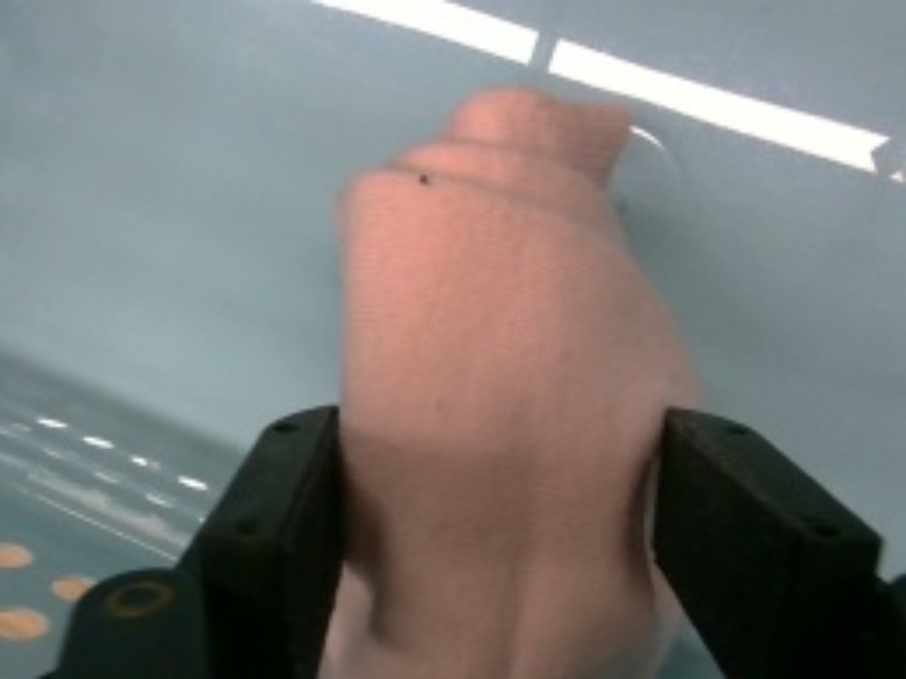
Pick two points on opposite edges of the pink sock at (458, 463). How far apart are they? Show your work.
True size ≈ 3.5 cm
Edges: (345, 458), (653, 473)
Apparent size = √((653 − 345)² + (473 − 458)²) = 308 px
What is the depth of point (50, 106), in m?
0.15
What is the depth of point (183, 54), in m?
0.14
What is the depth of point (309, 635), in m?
0.07
